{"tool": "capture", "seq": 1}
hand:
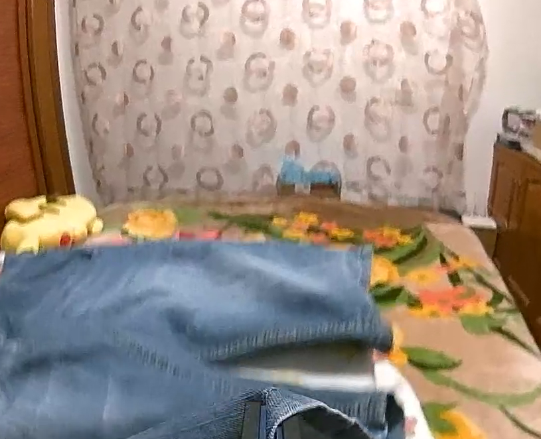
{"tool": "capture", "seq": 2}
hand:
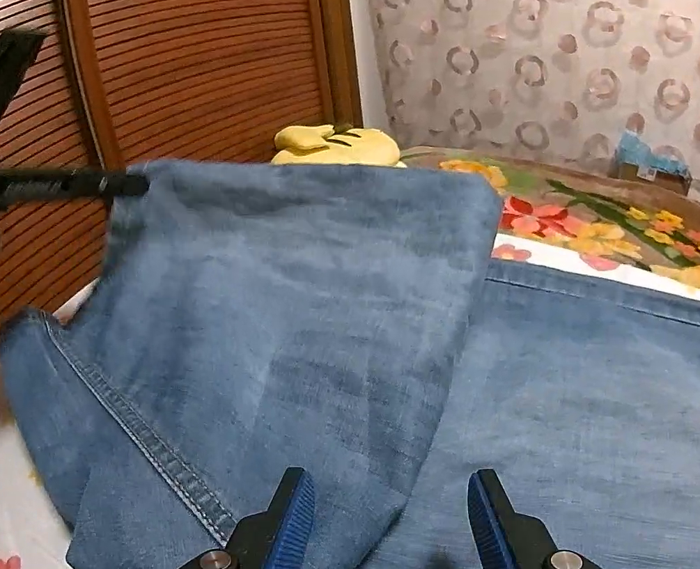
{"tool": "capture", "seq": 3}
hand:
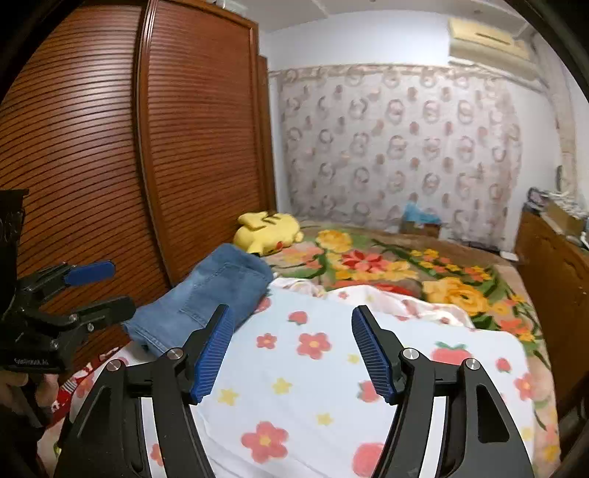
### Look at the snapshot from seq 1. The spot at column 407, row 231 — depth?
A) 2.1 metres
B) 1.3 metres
B

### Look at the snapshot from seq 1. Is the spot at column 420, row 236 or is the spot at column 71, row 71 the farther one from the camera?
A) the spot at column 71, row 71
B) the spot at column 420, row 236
A

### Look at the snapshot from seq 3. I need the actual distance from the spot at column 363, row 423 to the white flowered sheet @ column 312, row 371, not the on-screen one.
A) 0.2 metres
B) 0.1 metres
B

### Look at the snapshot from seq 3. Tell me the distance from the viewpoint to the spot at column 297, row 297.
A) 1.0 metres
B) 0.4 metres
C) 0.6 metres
B

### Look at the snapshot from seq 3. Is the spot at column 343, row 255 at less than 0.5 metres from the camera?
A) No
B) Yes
A

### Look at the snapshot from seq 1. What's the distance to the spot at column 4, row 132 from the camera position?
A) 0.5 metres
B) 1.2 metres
B

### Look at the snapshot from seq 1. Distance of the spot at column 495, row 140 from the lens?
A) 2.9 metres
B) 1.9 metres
B

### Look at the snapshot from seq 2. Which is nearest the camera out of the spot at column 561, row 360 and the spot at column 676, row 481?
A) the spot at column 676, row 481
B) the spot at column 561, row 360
A

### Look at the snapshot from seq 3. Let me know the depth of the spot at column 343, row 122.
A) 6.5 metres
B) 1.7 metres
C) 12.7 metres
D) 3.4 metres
B

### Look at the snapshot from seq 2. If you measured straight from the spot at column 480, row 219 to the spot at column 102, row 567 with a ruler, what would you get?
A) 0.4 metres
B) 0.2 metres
B

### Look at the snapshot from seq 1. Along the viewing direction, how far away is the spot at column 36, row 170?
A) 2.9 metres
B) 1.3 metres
B

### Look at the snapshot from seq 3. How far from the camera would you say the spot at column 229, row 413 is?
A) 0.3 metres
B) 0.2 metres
B

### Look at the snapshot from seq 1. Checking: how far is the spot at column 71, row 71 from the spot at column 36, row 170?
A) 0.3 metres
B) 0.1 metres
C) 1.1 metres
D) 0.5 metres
C

